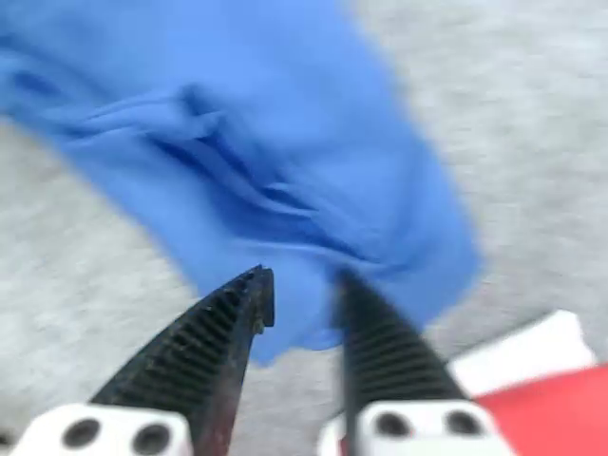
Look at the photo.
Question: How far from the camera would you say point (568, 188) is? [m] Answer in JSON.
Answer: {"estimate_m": 0.196}

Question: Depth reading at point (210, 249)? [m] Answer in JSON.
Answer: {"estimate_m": 0.195}

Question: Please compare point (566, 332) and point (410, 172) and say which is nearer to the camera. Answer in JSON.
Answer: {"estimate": "point (410, 172)"}

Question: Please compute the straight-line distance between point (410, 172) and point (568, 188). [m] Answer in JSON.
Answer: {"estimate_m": 0.073}

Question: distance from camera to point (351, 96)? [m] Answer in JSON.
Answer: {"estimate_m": 0.176}

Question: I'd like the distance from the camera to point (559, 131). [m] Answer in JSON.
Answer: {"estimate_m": 0.185}

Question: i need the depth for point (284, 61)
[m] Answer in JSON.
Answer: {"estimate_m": 0.170}

